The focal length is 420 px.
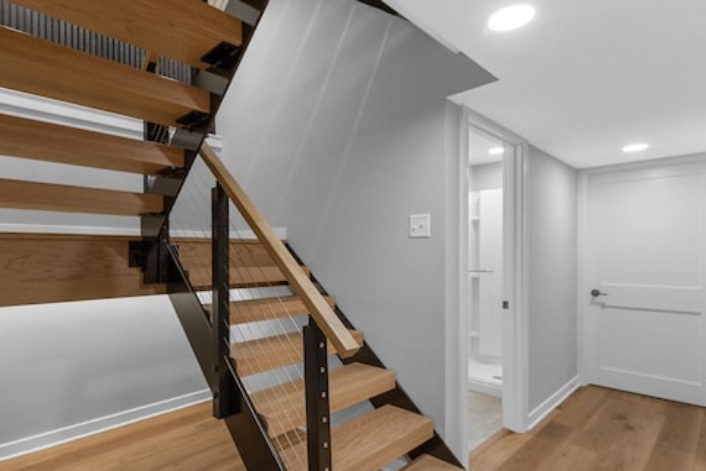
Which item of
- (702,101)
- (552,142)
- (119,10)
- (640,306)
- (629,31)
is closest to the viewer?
(119,10)

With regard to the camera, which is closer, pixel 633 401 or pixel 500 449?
pixel 500 449

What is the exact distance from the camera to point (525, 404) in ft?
9.99

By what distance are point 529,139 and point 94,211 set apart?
9.54 ft

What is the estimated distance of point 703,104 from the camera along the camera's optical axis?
2.61 meters

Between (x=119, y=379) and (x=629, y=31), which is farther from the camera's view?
(x=119, y=379)

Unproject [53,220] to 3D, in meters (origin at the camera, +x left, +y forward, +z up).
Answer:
(2.17, 2.78, 0.11)

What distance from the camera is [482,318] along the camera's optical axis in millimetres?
4452

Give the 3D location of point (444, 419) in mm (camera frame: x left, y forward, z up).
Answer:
(-481, 2271, -998)

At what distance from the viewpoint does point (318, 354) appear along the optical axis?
1407mm

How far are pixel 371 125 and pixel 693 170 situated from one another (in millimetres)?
2862

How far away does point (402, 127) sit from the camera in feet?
8.42

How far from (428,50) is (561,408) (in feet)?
9.76

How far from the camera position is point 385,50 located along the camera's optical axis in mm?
2725

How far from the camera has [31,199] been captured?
66.2 inches

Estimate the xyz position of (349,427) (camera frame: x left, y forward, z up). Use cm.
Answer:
(3, 219, -104)

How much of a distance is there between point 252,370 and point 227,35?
1442mm

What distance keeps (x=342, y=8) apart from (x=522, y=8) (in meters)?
1.83

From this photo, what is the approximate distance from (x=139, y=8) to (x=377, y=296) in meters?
1.94

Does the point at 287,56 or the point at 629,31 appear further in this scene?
the point at 287,56

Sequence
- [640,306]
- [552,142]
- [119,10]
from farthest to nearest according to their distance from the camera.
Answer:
[640,306], [552,142], [119,10]

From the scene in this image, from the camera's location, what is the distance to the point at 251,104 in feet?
12.5

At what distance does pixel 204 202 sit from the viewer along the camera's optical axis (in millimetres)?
3811
